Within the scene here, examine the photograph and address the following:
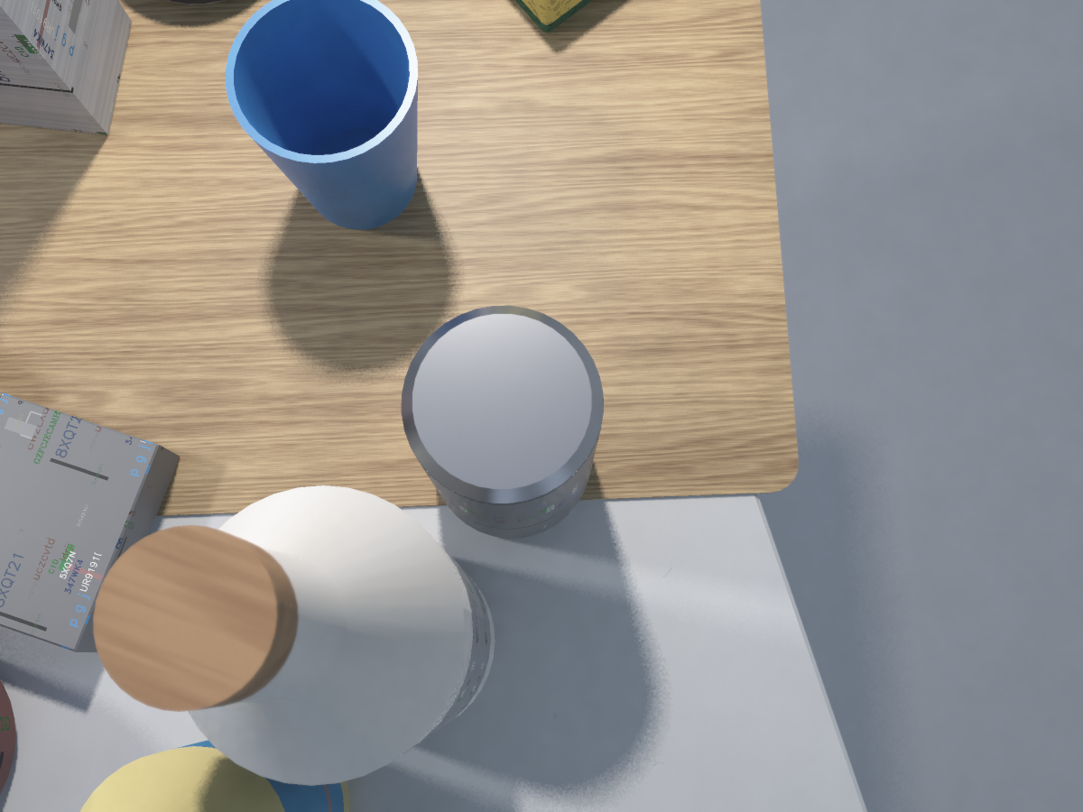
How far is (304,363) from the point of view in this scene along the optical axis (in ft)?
1.677

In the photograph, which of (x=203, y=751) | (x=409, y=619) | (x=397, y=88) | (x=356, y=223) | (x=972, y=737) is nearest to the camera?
(x=409, y=619)

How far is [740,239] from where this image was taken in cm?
52.2

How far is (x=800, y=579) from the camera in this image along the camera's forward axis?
141.7 centimetres

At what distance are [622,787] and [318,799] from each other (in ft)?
0.416

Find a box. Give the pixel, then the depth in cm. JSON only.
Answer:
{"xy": [69, 516], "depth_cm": 46.9}

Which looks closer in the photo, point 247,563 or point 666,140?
point 247,563

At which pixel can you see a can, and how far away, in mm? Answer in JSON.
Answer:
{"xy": [504, 418], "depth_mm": 381}

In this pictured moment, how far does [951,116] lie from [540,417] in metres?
1.330

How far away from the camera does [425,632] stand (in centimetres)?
28.7

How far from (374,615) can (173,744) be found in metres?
0.256

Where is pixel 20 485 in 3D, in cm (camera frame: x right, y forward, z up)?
(-20.7, 47.1, -3.2)

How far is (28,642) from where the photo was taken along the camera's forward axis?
489 mm

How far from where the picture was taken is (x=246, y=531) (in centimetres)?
28.4

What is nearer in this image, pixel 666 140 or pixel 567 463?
pixel 567 463

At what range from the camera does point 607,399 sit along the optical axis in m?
0.507

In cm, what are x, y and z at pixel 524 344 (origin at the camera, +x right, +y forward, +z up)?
(-0.5, 38.6, 2.0)

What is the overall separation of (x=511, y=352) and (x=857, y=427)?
1.142m

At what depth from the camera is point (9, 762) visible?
18.52 inches
